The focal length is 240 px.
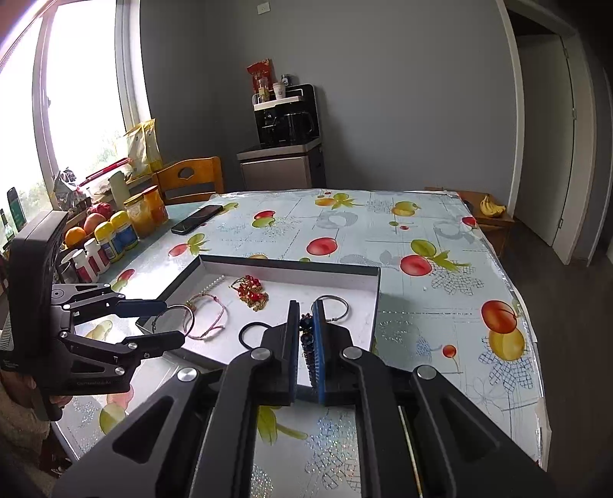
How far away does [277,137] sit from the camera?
119.9 cm

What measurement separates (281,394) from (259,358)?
15 mm

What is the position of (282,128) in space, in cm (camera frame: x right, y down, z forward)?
(-11.6, -69.0, 119.6)

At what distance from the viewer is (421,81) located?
3.073 ft

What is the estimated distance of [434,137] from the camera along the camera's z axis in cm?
109.8

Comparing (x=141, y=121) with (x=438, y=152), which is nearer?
(x=141, y=121)

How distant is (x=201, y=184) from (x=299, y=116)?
68.5 centimetres

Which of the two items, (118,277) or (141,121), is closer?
(118,277)

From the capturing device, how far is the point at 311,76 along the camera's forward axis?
111.7 cm

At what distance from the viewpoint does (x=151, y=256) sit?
19.27 inches

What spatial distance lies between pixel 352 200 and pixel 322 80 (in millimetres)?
1032

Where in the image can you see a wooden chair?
[187,180]

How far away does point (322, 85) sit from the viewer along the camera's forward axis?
3.717 ft

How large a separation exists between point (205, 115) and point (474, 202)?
1716mm

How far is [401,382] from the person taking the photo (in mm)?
68

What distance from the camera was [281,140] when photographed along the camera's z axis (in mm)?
1230

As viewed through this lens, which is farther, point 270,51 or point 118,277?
point 270,51

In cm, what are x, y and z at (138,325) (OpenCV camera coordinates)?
(-22.0, 9.8, 24.6)
